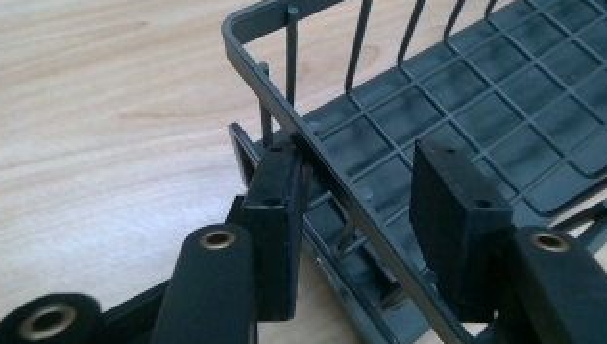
The z-distance from the camera to the pale wooden table located at <66, 64> is 21.8 cm.
The camera sees pixel <152, 227> at a depth of 18.3 cm.
Along the camera's viewing axis, pixel <41, 250> is 17.7 cm out.
The distance from the camera to pixel <582, 85> comes out to 20.4 cm.
The distance between the lens and pixel <227, 237> is 7.2 cm.
From the look of it, pixel <68, 252> is 17.7 cm from the camera.
Of pixel <164, 24> and pixel <321, 281>, the one in front from the camera's view is pixel <321, 281>.
